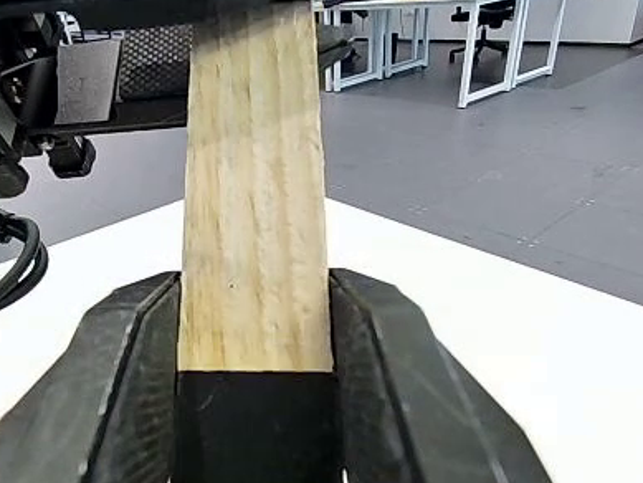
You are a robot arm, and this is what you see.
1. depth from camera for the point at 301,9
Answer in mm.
105
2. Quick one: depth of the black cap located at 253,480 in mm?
80
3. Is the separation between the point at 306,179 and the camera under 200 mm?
yes
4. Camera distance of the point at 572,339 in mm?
405
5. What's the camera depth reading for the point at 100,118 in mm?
130
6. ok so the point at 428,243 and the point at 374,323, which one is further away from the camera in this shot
point at 428,243
